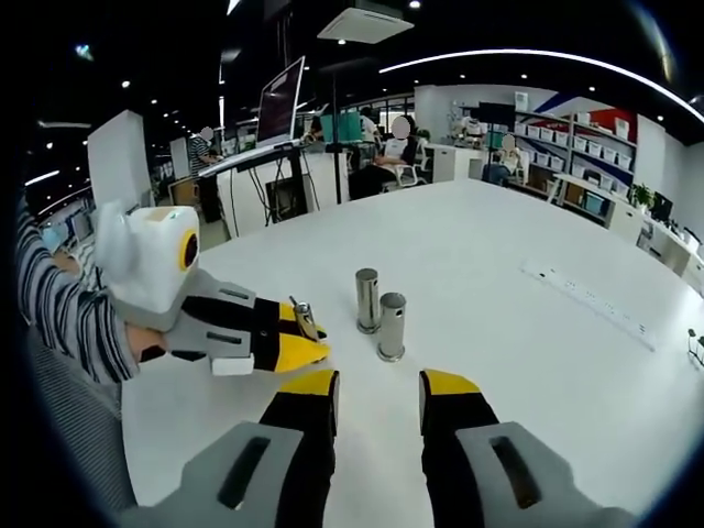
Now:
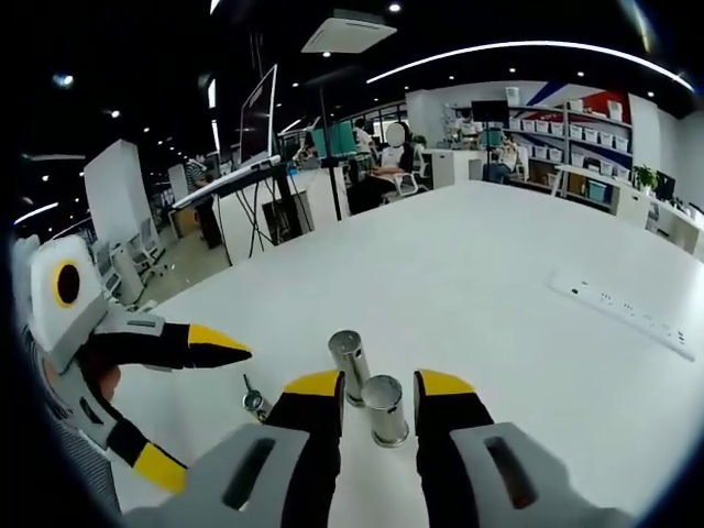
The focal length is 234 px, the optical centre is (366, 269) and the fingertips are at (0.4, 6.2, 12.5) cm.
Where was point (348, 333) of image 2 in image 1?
[367, 270]
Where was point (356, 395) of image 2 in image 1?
[367, 324]
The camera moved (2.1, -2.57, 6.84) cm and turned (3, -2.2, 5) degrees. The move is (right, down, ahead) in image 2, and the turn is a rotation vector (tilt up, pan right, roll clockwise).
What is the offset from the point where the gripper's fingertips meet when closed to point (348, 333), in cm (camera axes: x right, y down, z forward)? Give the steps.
Same point in image 1: (367, 270)
Lens distortion: small
With the camera's turn undone = (367, 270) rotated by (-3, 2.2, -5) degrees = (377, 282)
Disparity in y = 282 - 333 = -51 px
Pixels from centre = 282 - 269 = 13 px
Depth = (focal length * move down - pixels from centre * move ahead) / disparity = (234 * (-2.57) - 13 * 6.84) / (-51) = (-601.38 - 88.92) / (-51) = -690.3 / (-51) = 13.5 cm
Right of the camera ≈ -1.1 cm
Down from the camera ≈ 3.9 cm
Offset = (right, down, depth) - fingertips = (-1.1, 3.9, 13.5) - (0.4, 6.2, 12.5) = (-1.5, -2.3, 1.0) cm
Between the fingers? no
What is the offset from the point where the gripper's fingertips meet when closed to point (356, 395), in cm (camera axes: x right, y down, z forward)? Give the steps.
Same point in image 1: (367, 324)
Lens distortion: too large to triangulate
Depth ≈ 15.0 cm
Right of the camera ≈ -0.7 cm
Down from the camera ≈ 9.1 cm
Offset = (right, down, depth) - fingertips = (-0.7, 9.1, 15.0) - (0.4, 6.2, 12.5) = (-1.1, 2.9, 2.5) cm
Between the fingers? no
